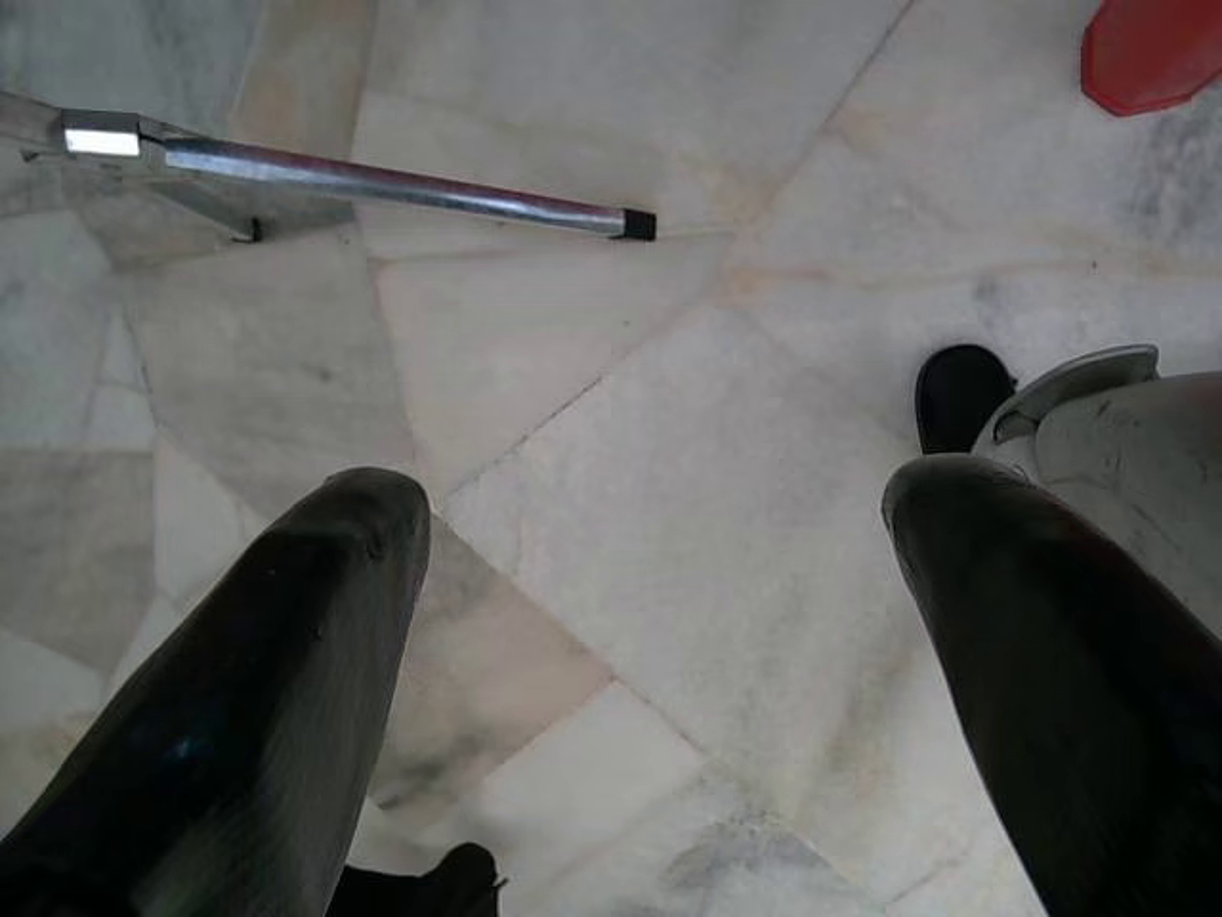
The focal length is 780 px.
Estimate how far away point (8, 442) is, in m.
0.903
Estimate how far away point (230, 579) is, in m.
0.070
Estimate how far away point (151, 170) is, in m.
0.404
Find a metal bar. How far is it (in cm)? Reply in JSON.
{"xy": [218, 157], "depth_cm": 42.8}
